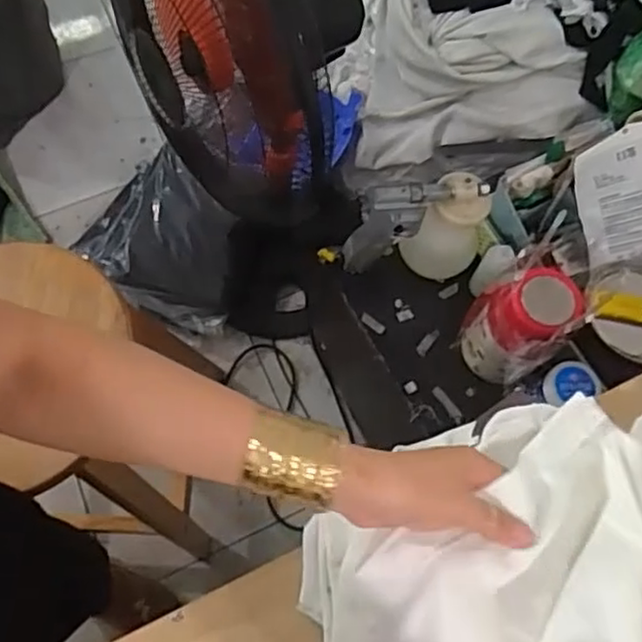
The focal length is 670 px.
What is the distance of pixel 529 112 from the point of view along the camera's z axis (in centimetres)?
123.4

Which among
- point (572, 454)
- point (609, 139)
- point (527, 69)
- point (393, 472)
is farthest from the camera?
point (527, 69)

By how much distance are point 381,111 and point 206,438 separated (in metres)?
1.118

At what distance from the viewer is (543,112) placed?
1225 millimetres

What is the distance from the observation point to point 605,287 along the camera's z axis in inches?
34.14

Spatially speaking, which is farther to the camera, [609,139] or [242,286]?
[242,286]

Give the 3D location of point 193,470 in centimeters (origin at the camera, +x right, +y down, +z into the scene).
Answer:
(-7.8, 8.9, 41.9)

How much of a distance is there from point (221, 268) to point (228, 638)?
91.0 centimetres

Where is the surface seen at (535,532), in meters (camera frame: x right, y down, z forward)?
(0.137, 0.133, 0.450)

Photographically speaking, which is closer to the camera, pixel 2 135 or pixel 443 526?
pixel 443 526

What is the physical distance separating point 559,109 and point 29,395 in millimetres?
1125

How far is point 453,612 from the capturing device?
1.398 feet

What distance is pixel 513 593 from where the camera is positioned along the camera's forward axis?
0.447 m

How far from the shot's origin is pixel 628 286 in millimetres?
871

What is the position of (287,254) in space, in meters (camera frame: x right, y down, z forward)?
(-0.068, -0.134, 1.335)

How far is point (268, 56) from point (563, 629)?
0.645m

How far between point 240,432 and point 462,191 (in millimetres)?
508

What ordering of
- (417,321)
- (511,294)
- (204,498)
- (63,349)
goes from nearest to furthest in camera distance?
1. (63,349)
2. (511,294)
3. (417,321)
4. (204,498)

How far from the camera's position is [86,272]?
754 mm

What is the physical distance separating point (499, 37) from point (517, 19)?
47 mm

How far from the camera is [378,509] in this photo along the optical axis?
16.78 inches

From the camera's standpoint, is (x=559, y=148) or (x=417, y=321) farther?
(x=417, y=321)

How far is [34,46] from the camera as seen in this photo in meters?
1.344
